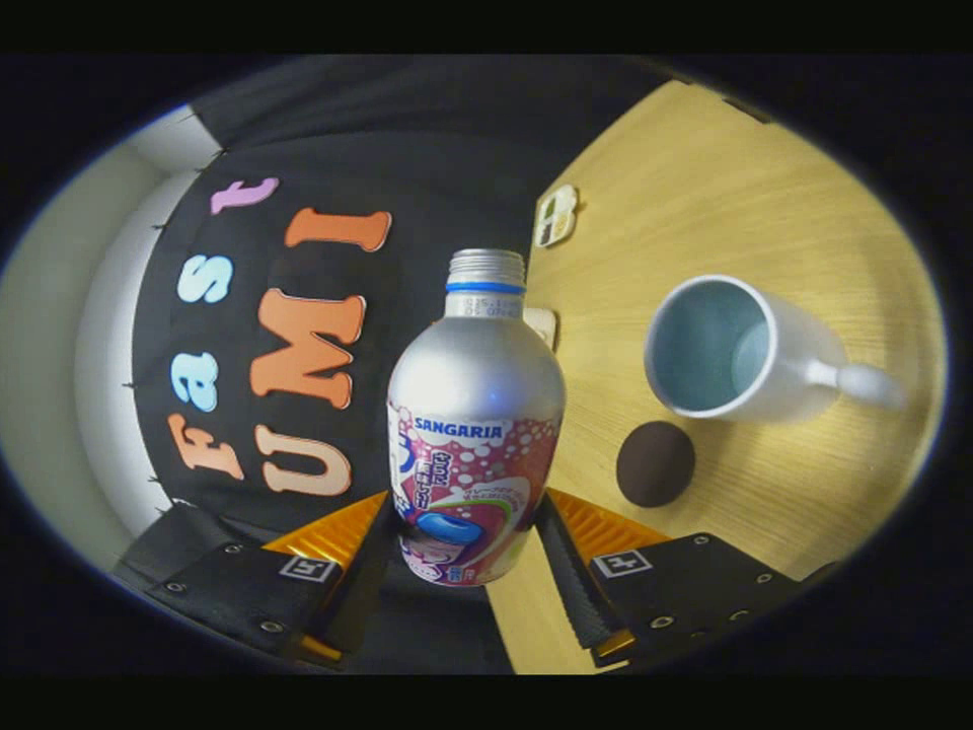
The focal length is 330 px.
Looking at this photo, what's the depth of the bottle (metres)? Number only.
0.095
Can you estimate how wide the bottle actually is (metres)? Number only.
0.058
